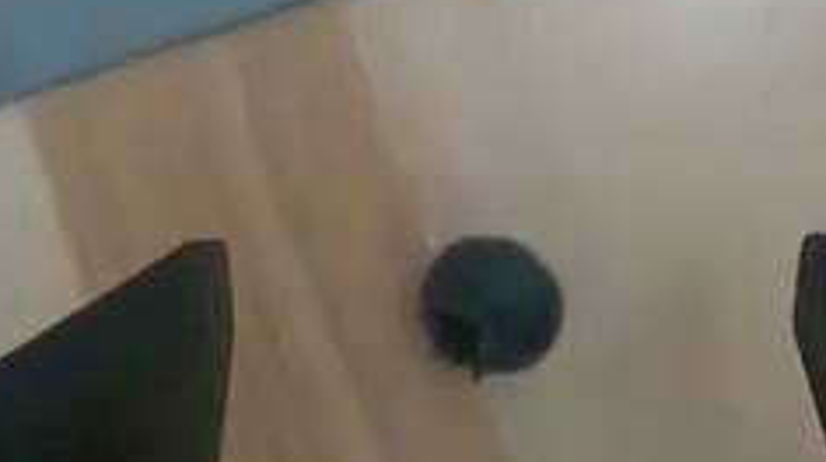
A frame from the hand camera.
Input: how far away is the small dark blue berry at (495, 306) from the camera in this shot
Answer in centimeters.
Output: Roughly 11.9 centimeters from the viewpoint.
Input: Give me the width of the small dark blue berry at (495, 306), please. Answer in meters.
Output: 0.016 meters, roughly.
